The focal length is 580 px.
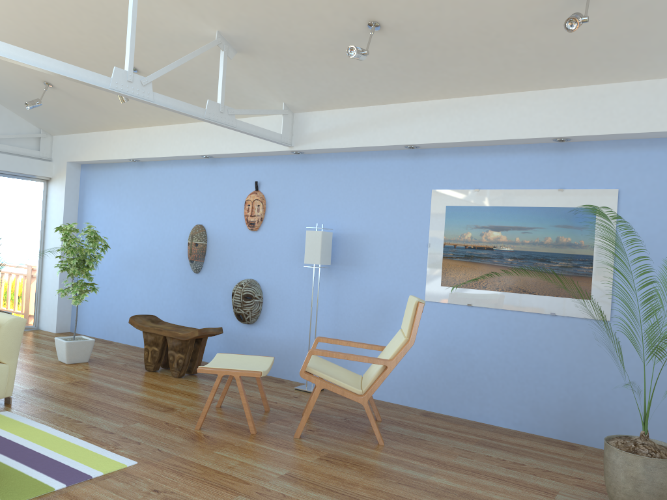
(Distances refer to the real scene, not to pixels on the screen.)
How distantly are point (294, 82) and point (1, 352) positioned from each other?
3.09 meters

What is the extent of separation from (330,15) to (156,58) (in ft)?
6.30

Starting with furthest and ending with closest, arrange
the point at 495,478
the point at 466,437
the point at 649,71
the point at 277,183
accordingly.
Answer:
the point at 277,183 > the point at 466,437 > the point at 649,71 > the point at 495,478

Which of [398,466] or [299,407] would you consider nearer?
[398,466]

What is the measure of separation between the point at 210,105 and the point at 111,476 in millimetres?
2772

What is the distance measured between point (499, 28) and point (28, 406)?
167 inches

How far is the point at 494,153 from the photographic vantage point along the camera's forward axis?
4.59 m

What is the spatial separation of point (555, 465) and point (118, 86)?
3.76 metres

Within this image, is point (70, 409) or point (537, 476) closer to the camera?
point (537, 476)

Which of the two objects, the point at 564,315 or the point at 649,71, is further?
the point at 564,315

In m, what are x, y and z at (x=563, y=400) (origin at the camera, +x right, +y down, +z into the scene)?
(1.69, 1.10, 4.24)

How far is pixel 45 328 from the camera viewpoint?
24.6ft

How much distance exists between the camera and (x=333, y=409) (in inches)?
184

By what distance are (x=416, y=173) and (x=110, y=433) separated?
122 inches

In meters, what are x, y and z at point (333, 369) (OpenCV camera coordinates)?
(0.00, 0.89, 4.32)

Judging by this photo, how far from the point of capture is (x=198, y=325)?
629 centimetres

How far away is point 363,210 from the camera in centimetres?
522

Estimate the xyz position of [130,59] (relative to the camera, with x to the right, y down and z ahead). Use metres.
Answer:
(-1.37, -1.28, 3.89)

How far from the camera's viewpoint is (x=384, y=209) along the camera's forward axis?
16.7ft

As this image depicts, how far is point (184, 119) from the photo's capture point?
20.2 ft

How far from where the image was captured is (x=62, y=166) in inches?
293

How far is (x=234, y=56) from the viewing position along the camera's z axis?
4.83 meters

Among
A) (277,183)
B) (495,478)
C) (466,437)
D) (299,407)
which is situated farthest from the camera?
(277,183)
